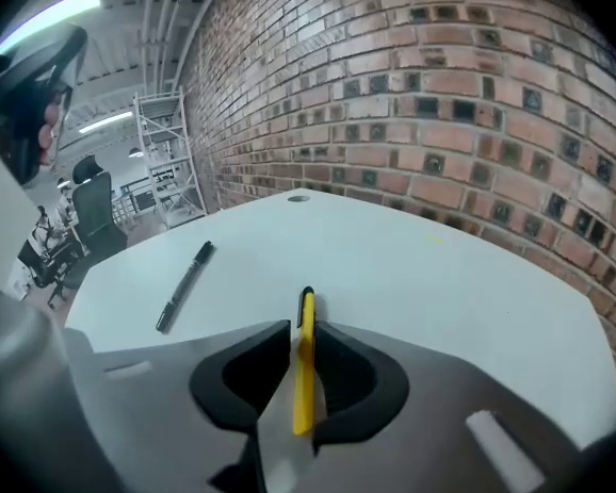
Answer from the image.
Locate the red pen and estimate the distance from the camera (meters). The camera can't see the red pen from here.
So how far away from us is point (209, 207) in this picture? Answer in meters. ~1.952 metres.
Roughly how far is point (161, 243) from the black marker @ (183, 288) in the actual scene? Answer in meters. ~0.177 metres.
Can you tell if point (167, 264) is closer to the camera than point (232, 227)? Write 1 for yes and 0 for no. 1
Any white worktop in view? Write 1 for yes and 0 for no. 1
